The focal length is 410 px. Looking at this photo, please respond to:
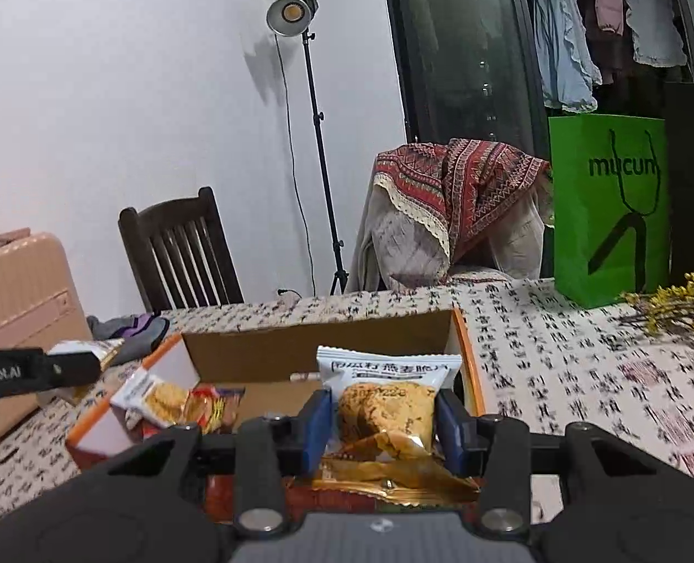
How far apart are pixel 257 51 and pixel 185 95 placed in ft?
2.190

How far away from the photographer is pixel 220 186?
1.362 meters

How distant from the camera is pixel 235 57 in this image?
4.816 feet

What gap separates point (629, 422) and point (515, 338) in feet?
0.659

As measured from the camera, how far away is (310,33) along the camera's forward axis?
5.061ft

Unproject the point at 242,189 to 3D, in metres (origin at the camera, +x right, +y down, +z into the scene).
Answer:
(-0.404, -0.353, 1.525)

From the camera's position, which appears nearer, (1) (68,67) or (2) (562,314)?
(2) (562,314)

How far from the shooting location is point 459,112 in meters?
1.831

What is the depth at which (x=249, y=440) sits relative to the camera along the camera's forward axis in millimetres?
82

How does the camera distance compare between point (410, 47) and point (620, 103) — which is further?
point (620, 103)

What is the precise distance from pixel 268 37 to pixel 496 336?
1831 millimetres

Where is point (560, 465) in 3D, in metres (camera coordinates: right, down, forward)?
(0.049, 0.043, 0.079)

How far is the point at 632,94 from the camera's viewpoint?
2.334m

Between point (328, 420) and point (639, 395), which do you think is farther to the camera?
point (639, 395)

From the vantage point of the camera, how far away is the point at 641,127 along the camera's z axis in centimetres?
42.4

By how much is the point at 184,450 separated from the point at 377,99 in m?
1.909

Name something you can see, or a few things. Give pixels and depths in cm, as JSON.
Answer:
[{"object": "gold wrapper", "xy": [400, 473], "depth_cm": 10.8}, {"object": "oat-cake packet", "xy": [386, 401], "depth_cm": 12.5}, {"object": "green bag", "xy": [609, 208], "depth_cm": 45.9}]

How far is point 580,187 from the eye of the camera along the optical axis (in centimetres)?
46.5
